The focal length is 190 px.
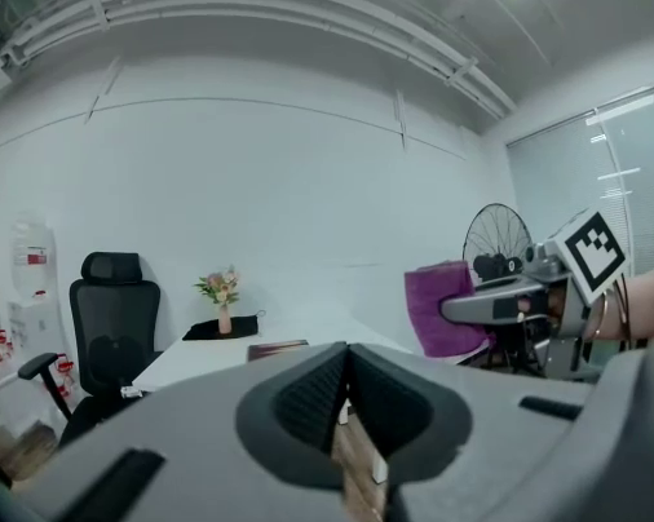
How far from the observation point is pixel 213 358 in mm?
619

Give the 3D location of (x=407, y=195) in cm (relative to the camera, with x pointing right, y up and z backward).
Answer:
(60.6, 49.5, -134.0)

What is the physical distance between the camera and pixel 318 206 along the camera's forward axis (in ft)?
3.78

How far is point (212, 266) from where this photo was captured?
99.1cm

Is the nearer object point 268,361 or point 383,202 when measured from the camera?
point 268,361

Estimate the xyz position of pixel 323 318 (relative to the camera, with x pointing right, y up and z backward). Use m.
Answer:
(-0.022, -0.340, -1.135)

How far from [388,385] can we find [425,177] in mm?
1715

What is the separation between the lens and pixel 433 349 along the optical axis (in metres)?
0.20

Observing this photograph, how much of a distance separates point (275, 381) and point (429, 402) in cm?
5.5

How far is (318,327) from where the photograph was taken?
984mm

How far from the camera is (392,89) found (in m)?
1.36

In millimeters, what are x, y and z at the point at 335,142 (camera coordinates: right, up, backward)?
(42, 805, -1191)

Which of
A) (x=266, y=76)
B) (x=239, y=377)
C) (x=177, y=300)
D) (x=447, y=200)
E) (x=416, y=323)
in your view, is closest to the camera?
(x=239, y=377)

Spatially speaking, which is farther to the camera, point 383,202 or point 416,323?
point 383,202

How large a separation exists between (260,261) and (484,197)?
7.381 ft

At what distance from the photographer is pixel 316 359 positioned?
0.290 feet

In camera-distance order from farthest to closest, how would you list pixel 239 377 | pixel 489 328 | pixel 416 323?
1. pixel 416 323
2. pixel 489 328
3. pixel 239 377

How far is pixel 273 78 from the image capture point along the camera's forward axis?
106.5cm

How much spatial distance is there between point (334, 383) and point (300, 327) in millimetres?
950

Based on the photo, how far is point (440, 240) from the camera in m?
1.42

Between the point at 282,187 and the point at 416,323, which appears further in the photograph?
the point at 282,187

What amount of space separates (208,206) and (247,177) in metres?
0.27

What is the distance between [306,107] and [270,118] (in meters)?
0.28
